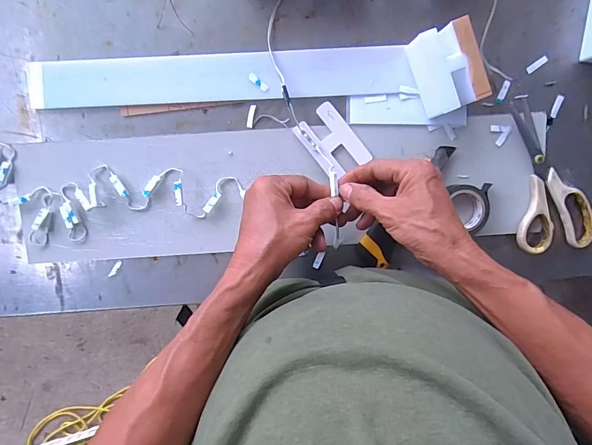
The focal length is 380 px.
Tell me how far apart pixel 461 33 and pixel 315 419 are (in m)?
0.37

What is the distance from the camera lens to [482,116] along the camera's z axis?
0.43m

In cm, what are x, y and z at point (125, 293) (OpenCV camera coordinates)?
(-20.6, 8.6, 45.4)

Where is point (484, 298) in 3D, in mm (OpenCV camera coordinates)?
(159, 64, 317)

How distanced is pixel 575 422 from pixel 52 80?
0.60 meters

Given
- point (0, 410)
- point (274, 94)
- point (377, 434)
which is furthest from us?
point (0, 410)

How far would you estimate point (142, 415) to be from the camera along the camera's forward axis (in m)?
0.29

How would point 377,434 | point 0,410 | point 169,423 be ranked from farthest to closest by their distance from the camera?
1. point 0,410
2. point 169,423
3. point 377,434

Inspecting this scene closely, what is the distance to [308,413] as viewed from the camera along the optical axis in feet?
0.75

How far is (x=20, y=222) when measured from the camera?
0.43 metres

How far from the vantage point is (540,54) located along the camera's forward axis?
1.395 feet

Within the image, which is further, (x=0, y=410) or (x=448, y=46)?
(x=0, y=410)

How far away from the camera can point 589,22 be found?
1.361 feet

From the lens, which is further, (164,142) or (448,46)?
(164,142)

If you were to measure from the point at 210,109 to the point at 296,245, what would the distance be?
0.20m

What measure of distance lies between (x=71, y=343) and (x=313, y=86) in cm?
125.2

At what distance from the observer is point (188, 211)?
0.43m

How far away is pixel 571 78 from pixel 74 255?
0.61m

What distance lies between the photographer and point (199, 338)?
12.12 inches

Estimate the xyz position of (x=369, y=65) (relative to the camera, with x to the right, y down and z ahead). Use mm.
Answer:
(82, -175, 419)

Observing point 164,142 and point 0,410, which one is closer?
point 164,142

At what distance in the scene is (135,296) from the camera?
456 mm

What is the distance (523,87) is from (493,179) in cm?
10.8
